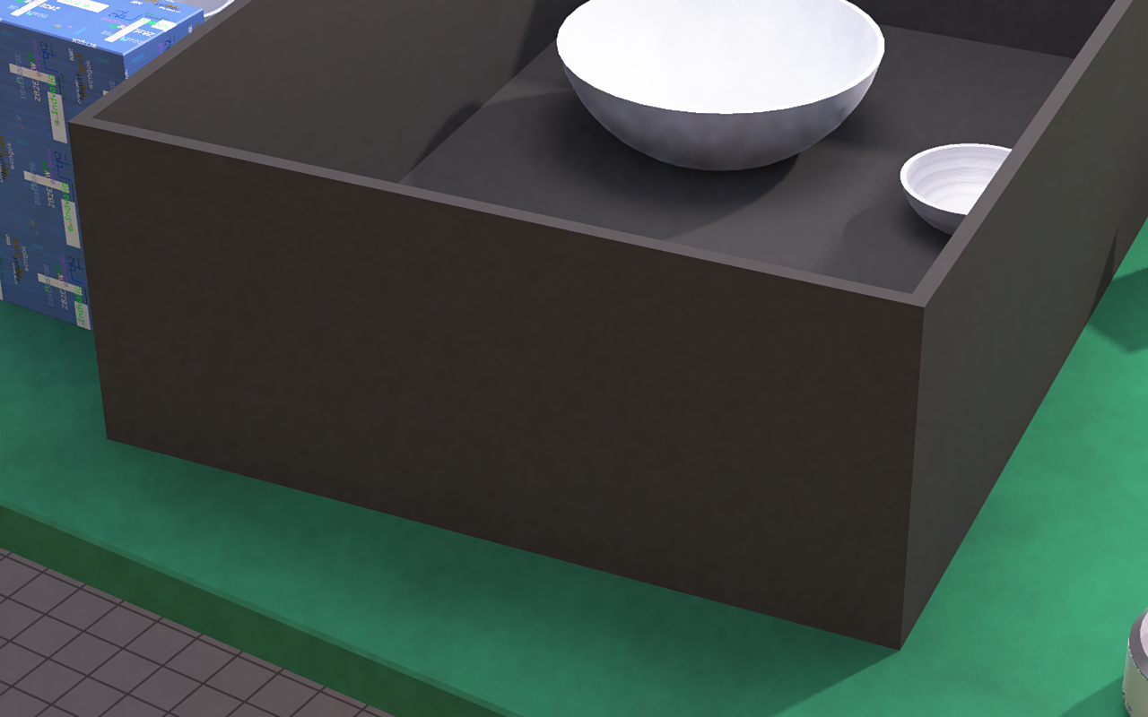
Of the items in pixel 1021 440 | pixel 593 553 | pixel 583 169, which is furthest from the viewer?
pixel 583 169

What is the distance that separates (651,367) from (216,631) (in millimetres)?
236

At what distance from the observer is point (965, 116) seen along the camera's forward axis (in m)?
1.537

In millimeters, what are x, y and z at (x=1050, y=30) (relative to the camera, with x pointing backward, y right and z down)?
(-1600, 291, -200)

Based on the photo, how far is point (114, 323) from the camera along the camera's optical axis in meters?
1.221

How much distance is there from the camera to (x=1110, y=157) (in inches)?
51.41

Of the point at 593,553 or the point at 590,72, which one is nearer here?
the point at 593,553

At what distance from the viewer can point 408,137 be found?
4.834ft

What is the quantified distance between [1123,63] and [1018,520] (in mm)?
244

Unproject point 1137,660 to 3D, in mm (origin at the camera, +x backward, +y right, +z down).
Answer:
(-1058, 227, 122)

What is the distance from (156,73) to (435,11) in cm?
28.6

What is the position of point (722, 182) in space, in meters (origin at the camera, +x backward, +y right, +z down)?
(-1.471, 0.083, -0.099)

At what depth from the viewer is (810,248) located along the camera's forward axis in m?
1.406

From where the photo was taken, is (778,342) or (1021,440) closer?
(778,342)

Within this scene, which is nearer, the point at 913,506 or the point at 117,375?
the point at 913,506

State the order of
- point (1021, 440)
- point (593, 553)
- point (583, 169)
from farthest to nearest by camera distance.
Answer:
point (583, 169), point (1021, 440), point (593, 553)

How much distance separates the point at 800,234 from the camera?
1.419 meters

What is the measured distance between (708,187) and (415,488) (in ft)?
1.143

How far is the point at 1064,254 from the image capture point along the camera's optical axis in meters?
1.253

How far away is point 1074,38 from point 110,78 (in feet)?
2.071

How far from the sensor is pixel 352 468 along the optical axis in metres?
1.201

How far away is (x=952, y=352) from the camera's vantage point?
108.5cm

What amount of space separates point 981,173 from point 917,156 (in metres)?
0.040
